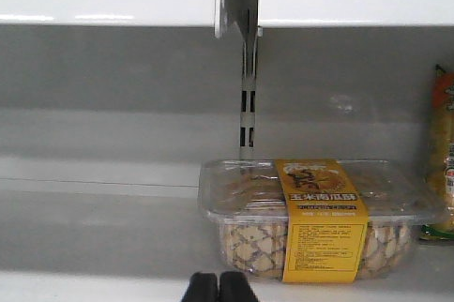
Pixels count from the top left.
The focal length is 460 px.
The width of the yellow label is 7.2 cm.
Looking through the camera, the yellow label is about 42.7 cm away.
